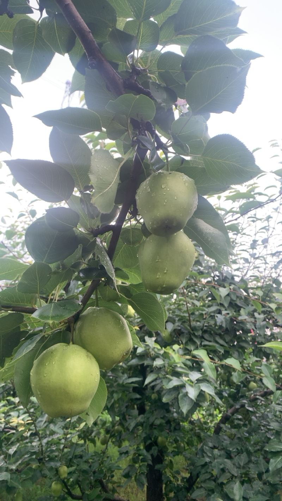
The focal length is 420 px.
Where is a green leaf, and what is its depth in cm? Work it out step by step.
Pixel: (42, 179)
Edge pixels: (5, 162), (72, 192)
Span in pixels = √((72 - 5)² + (192 - 162)²) = 73 px
Physical span ≈ 8.4 cm
Depth = focal length × physical span / span in pixels = 420 × 8.4 / 73 = 48.3 cm
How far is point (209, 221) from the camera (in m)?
0.54
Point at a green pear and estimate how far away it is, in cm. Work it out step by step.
Pixel: (65, 379)
Edge pixels: (57, 416), (71, 344)
Span in pixels = √((71 - 57)² + (416 - 344)²) = 73 px
Physical span ≈ 8.0 cm
Depth = focal length × physical span / span in pixels = 420 × 8.0 / 73 = 46.0 cm
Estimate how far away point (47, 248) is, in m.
0.51
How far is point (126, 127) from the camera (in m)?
0.50
